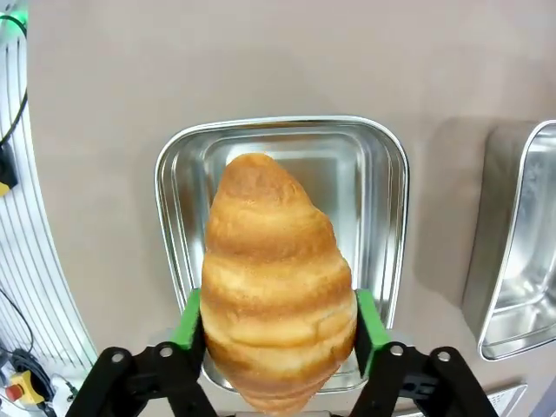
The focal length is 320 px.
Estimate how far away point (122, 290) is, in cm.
24.7
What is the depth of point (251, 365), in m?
0.099
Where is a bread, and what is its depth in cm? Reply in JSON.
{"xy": [279, 306], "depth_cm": 9.7}
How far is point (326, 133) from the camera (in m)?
0.192
